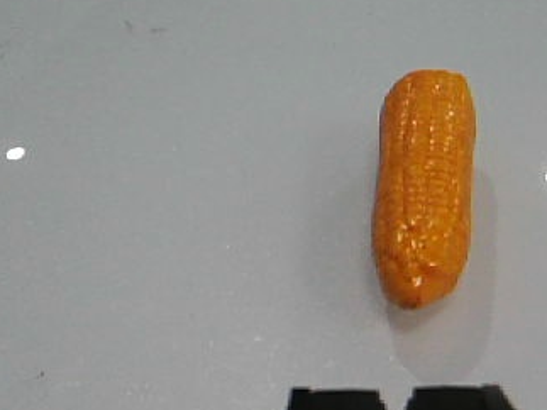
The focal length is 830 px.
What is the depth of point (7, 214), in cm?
38.0
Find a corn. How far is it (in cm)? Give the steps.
Position in the image: (420, 227)
Edge pixels: (378, 187), (469, 191)
Apparent size = √((469 − 378)² + (191 − 187)²) = 91 px
True size ≈ 3.6 cm
Distance from the camera = focal length × true size / apparent size = 830 × 3.6 / 91 = 32.8 cm
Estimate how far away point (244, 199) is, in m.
0.386
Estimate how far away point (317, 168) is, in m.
0.403
